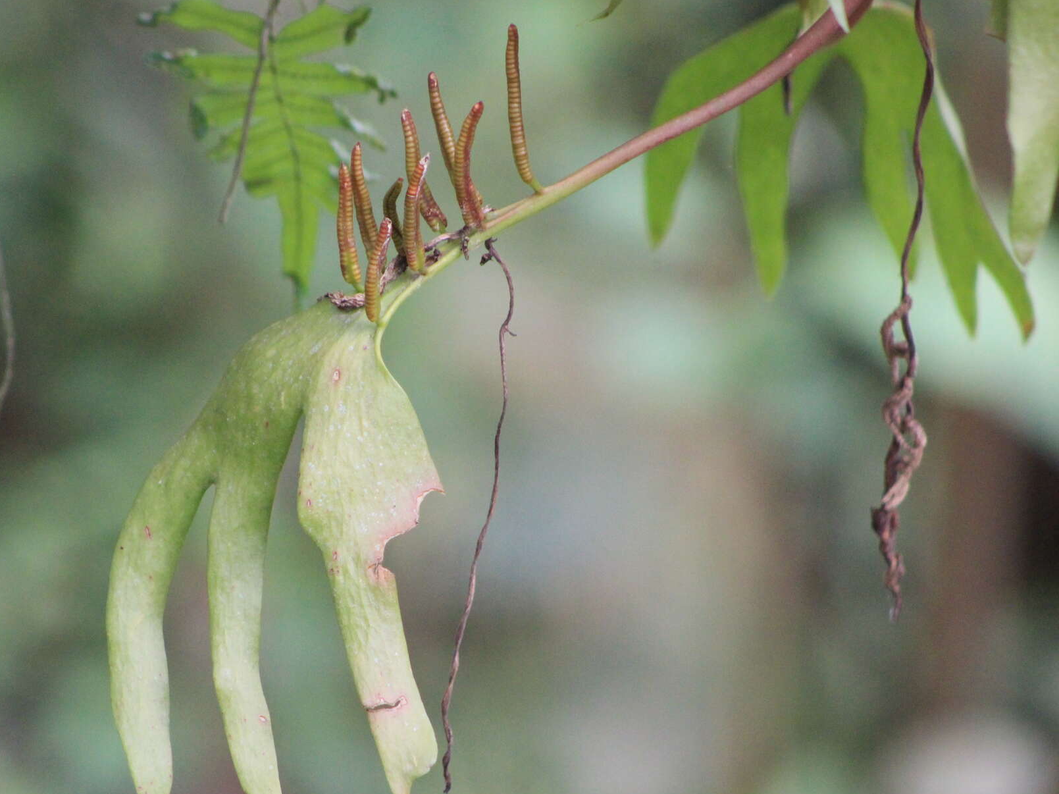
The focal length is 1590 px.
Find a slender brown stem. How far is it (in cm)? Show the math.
Pixel: (486, 521)
Endpoints: (446, 792), (490, 238)
Size in pixels = √((490 − 446)² + (792 − 238)²) = 556 px
Physical size ≈ 8.0 cm
Depth = focal length × physical size ÷ size in pixels = 1590 × 8.0 ÷ 556 = 22.9 cm
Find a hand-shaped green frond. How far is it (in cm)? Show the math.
Pixel: (881, 148)
Endpoints: (674, 75), (1024, 280)
Size in pixels = √((1024 − 674)² + (280 − 75)²) = 406 px
Physical size ≈ 7.9 cm
Depth = focal length × physical size ÷ size in pixels = 1590 × 7.9 ÷ 406 = 30.9 cm
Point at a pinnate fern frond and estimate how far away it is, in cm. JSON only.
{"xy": [278, 109], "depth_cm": 31.4}
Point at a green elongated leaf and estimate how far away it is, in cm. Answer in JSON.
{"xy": [330, 507], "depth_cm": 21.2}
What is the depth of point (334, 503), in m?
0.213
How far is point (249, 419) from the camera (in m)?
0.231
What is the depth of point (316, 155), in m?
0.316
